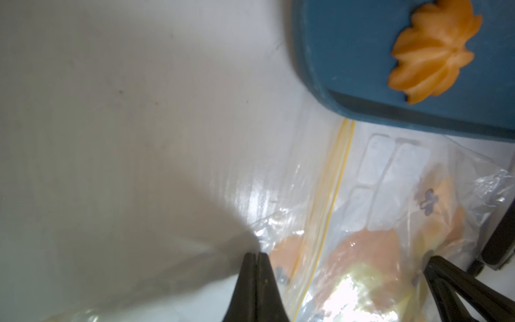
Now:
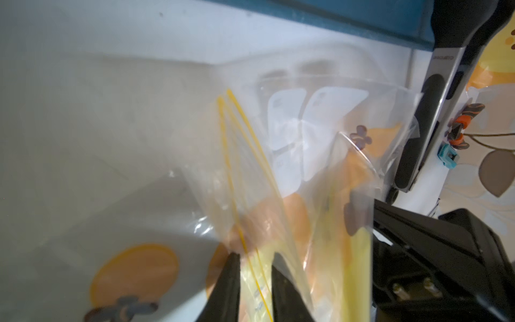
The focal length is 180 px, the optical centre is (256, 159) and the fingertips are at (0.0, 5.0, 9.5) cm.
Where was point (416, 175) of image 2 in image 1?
[510, 256]
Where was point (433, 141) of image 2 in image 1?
out of view
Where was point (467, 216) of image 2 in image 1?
out of view
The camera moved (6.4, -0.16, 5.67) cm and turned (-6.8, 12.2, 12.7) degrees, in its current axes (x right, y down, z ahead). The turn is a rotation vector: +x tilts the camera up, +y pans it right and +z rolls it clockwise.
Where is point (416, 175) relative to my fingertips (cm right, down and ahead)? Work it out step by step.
In image 1: (510, 256)
Lens distortion: small
Corrected for the turn = (510, 256) rotated by (6.8, -12.2, -12.7) degrees = (424, 173)
Parallax in x = 424 - 416 = 8 px, too small to triangulate
Depth by eye ≈ 19.6 cm
Right of the camera ≈ 17.5 cm
Down from the camera ≈ 1.6 cm
Offset = (right, down, depth) - fingertips = (17.5, 1.6, 19.6) - (0.0, 5.0, 9.5) = (17.5, -3.4, 10.1) cm
Between the fingers? no
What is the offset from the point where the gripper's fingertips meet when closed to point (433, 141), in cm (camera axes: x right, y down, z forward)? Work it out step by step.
In image 1: out of view, so can't triangulate
Depth by eye ≈ 19.0 cm
Right of the camera = (x - centre x) · depth / focal length = (433 - 256) · 19.0 / 180 = 18.7 cm
Down from the camera = (y - centre y) · depth / focal length = (141 - 159) · 19.0 / 180 = -1.9 cm
Offset = (right, down, depth) - fingertips = (18.7, -1.9, 19.0) - (0.0, 5.0, 9.5) = (18.7, -6.9, 9.5) cm
Between the fingers? no
